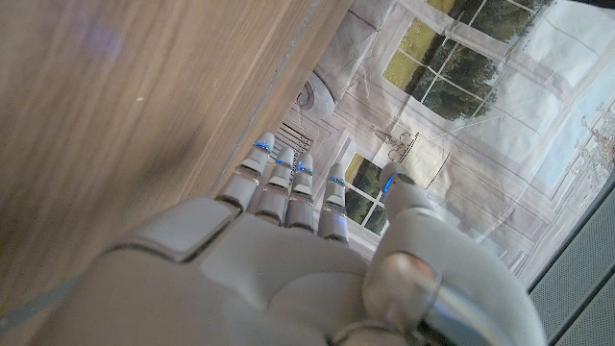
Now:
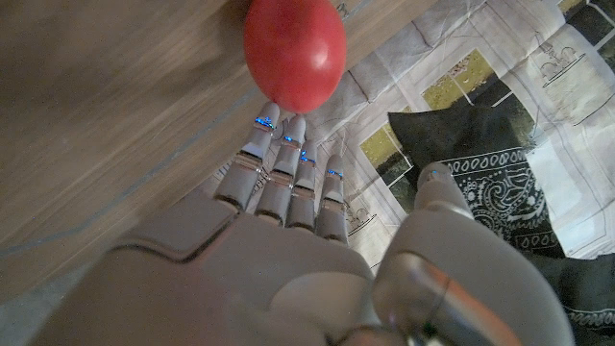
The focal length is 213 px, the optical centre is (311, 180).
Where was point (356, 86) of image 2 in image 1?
[360, 22]
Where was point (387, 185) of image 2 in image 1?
[420, 100]
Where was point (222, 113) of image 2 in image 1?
[279, 64]
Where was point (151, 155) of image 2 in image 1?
[242, 115]
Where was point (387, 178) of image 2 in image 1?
[418, 94]
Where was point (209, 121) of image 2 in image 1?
[272, 74]
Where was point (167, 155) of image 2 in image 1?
[248, 118]
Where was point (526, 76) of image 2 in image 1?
out of view
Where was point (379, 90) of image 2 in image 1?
[383, 15]
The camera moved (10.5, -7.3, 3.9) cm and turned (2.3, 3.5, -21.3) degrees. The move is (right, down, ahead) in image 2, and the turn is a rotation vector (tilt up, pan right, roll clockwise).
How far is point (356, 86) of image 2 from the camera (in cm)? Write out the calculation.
In image 1: (360, 22)
Lens distortion: small, but non-square pixels can throw off triangulation
Estimated depth ≈ 53.5 cm
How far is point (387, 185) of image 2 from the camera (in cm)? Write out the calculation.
In image 1: (420, 100)
Lens distortion: small, but non-square pixels can throw off triangulation
Estimated depth ≈ 55.6 cm
